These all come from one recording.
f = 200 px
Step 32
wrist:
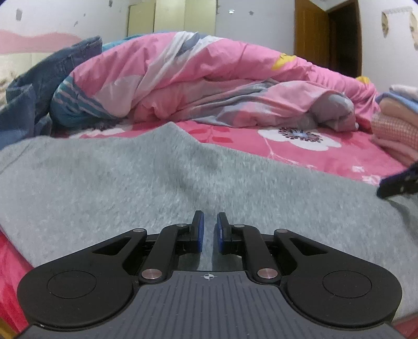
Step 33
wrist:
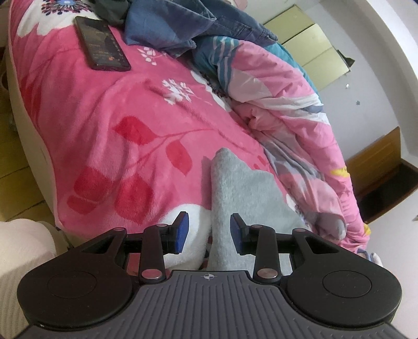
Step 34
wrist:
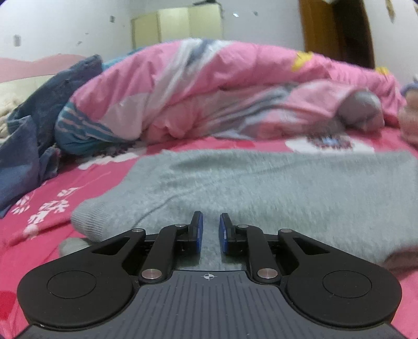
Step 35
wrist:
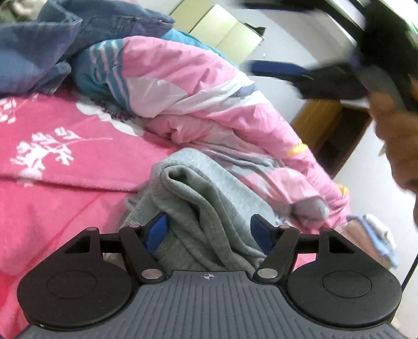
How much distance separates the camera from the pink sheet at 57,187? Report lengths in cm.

14.9 centimetres.

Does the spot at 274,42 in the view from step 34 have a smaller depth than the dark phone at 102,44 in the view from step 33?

Nope.

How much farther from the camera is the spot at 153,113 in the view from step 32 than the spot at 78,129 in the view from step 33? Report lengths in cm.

31.8 centimetres.

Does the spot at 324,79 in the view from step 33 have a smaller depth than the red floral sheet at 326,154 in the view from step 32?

Nope.

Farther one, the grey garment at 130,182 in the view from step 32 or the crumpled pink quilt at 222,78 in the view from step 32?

The crumpled pink quilt.

